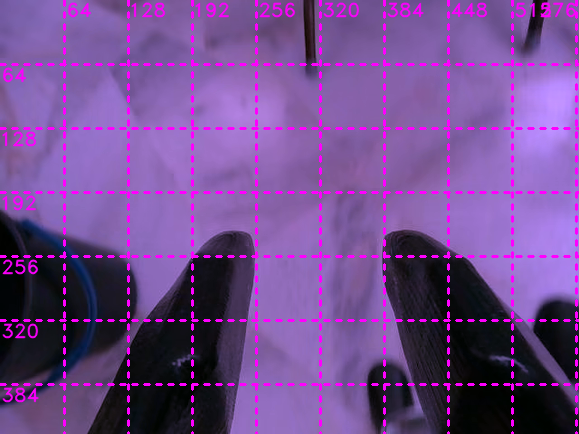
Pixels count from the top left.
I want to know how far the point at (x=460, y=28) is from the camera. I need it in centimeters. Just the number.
78.0
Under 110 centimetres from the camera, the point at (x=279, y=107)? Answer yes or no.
yes
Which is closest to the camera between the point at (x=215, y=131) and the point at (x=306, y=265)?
point at (x=306, y=265)
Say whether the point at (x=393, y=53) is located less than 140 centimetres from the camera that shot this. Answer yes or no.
yes
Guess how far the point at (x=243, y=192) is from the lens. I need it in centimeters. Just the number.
77.4
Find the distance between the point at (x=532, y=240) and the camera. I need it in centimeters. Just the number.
61.3
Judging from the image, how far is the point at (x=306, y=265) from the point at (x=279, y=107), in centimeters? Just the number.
35.2
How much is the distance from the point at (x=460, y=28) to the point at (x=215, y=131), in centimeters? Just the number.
56.9
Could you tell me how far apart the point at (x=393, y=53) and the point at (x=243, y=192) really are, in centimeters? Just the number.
43.9
